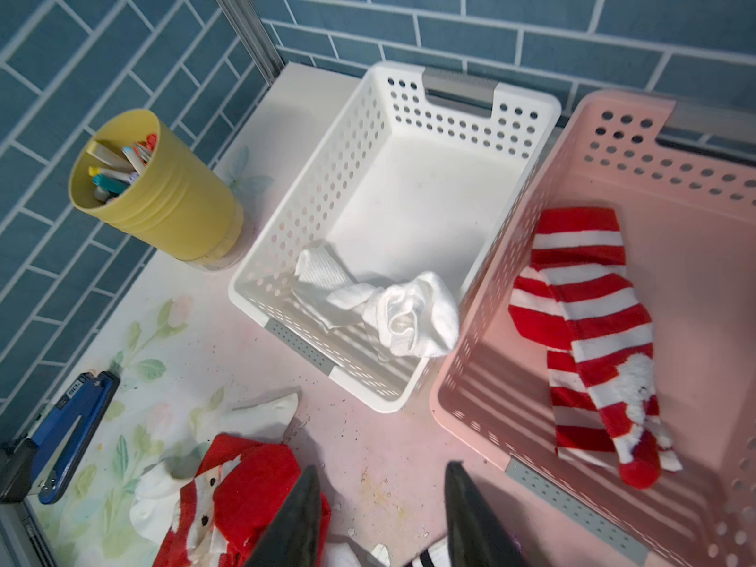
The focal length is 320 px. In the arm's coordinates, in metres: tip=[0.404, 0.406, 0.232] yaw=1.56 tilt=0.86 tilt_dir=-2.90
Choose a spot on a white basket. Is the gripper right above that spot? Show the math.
White basket: at (414, 176)
Where the gripper would land: (438, 439)
Gap right in the picture ≈ -0.012 m
Gap up in the picture ≈ 0.280 m
Picture right, in the arm's axes = (cos(yaw), sin(yaw)) = (cos(1.56), sin(1.56)) = (0.011, 1.000)
Picture up, in the arm's axes = (-sin(yaw), cos(yaw)) = (-1.000, 0.011)
Move = gap right × picture right + gap up × picture up = -0.012 × (0.011, 1.000) + 0.280 × (-1.000, 0.011) = (-0.280, -0.009) m
New position = tip + move = (0.404, 0.406) + (-0.280, -0.009) = (0.124, 0.397) m
Distance to move = √((-0.280)² + (-0.009)²) = 0.280 m
Lined up (within 0.02 m)? 0.280 ≥ 0.02, so no
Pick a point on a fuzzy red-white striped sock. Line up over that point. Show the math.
Fuzzy red-white striped sock: at (575, 310)
Where the gripper would land: (438, 439)
Gap right in the picture ≈ 0.117 m
Gap up in the picture ≈ 0.094 m
Picture right, in the arm's axes = (cos(yaw), sin(yaw)) = (cos(1.56), sin(1.56)) = (0.011, 1.000)
Picture up, in the arm's axes = (-sin(yaw), cos(yaw)) = (-1.000, 0.011)
Move = gap right × picture right + gap up × picture up = 0.117 × (0.011, 1.000) + 0.094 × (-1.000, 0.011) = (-0.093, 0.118) m
New position = tip + move = (0.404, 0.406) + (-0.093, 0.118) = (0.311, 0.524) m
Distance to move = √((-0.093)² + 0.118²) = 0.150 m
Lined up before the move (within 0.02 m)? 0.150 ≥ 0.02, so no
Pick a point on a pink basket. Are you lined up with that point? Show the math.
Pink basket: at (720, 223)
Where the gripper would land: (438, 439)
Gap right in the picture ≈ 0.263 m
Gap up in the picture ≈ 0.175 m
Picture right, in the arm's axes = (cos(yaw), sin(yaw)) = (cos(1.56), sin(1.56)) = (0.011, 1.000)
Picture up, in the arm's axes = (-sin(yaw), cos(yaw)) = (-1.000, 0.011)
Move = gap right × picture right + gap up × picture up = 0.263 × (0.011, 1.000) + 0.175 × (-1.000, 0.011) = (-0.172, 0.265) m
New position = tip + move = (0.404, 0.406) + (-0.172, 0.265) = (0.232, 0.671) m
Distance to move = √((-0.172)² + 0.265²) = 0.316 m
Lined up (within 0.02 m)? 0.316 ≥ 0.02, so no
